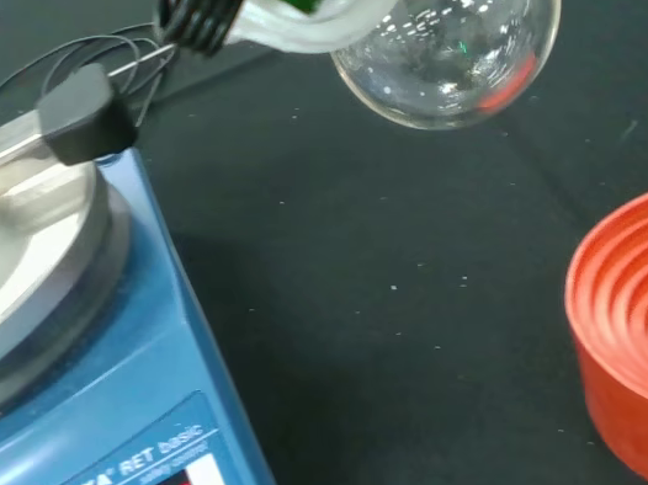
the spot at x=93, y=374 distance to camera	27 centimeters
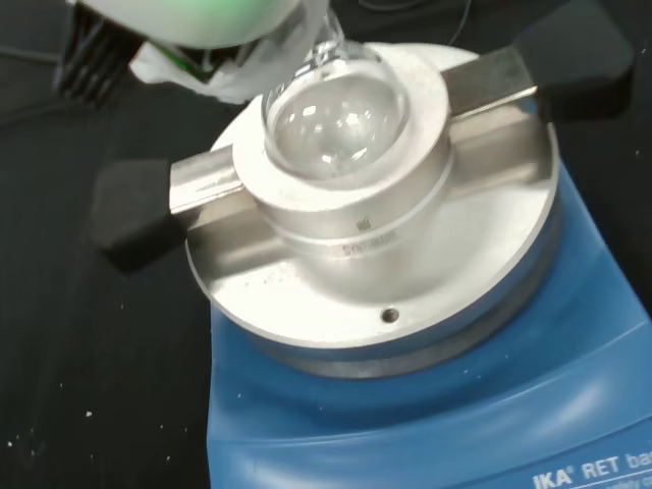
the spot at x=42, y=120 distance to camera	49 centimeters
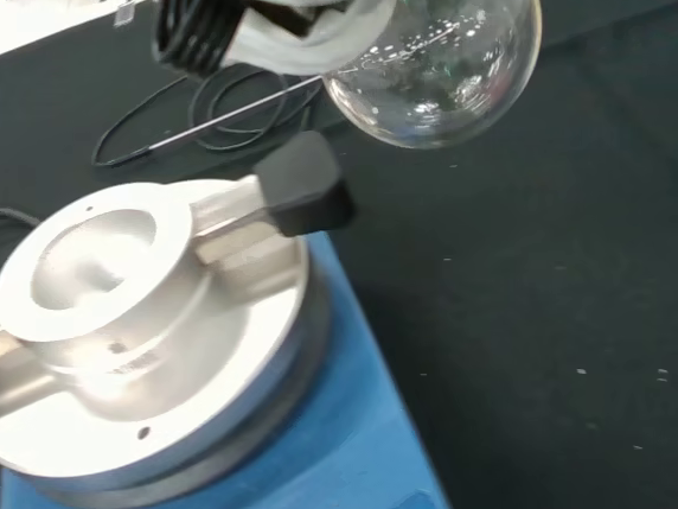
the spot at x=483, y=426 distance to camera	31 centimeters
